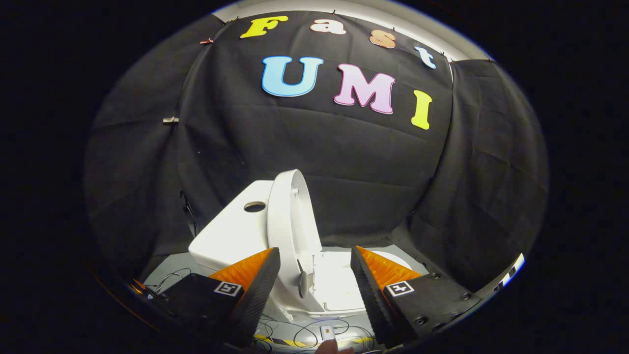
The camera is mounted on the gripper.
Input: What distance separates point x=278, y=69 from the camera?
Output: 61.8 cm.
Input: Depth check: is point x=321, y=198 in front of point x=301, y=130 from the camera's point of view?
Output: No.
Input: Say which is more distant from the camera: point x=311, y=191 or point x=254, y=109.
Output: Point x=311, y=191.
Input: depth check: point x=405, y=250 vs point x=310, y=156, which is farther
Output: Point x=405, y=250.
